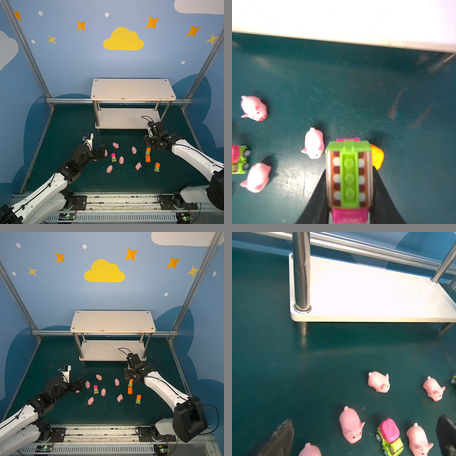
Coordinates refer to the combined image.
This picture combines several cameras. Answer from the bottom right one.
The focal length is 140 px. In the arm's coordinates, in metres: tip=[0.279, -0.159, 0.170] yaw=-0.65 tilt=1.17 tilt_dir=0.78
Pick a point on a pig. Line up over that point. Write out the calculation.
Pig: pixel (351, 425)
Going straight down, the gripper lands at: (327, 448)
Gap right in the image ≈ 0.028 m
Gap up in the image ≈ 0.025 m
Image right, in the arm's axes = (cos(yaw), sin(yaw)) = (cos(-0.65), sin(-0.65)) = (0.796, -0.605)
Image up, in the arm's axes = (-sin(yaw), cos(yaw)) = (0.605, 0.796)
Move = gap right * image right + gap up * image up = 0.028 * (0.796, -0.605) + 0.025 * (0.605, 0.796) = (0.037, 0.003) m
Goal = tip + move = (0.279, -0.159) + (0.037, 0.003) = (0.316, -0.156) m
Length of the move = sqrt(0.037^2 + 0.003^2) = 0.037 m
Lined up to begin with (within 0.02 m)? 0.037 >= 0.02, so no
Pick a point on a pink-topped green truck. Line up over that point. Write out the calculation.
Pink-topped green truck: pixel (390, 436)
Going straight down, the gripper lands at: (327, 448)
Gap right in the image ≈ 0.089 m
Gap up in the image ≈ 0.014 m
Image right, in the arm's axes = (cos(yaw), sin(yaw)) = (cos(-0.65), sin(-0.65)) = (0.796, -0.605)
Image up, in the arm's axes = (-sin(yaw), cos(yaw)) = (0.605, 0.796)
Move = gap right * image right + gap up * image up = 0.089 * (0.796, -0.605) + 0.014 * (0.605, 0.796) = (0.079, -0.043) m
Goal = tip + move = (0.279, -0.159) + (0.079, -0.043) = (0.358, -0.202) m
Length of the move = sqrt(0.079^2 + (-0.043)^2) = 0.090 m
Lined up to begin with (within 0.02 m)? 0.090 >= 0.02, so no
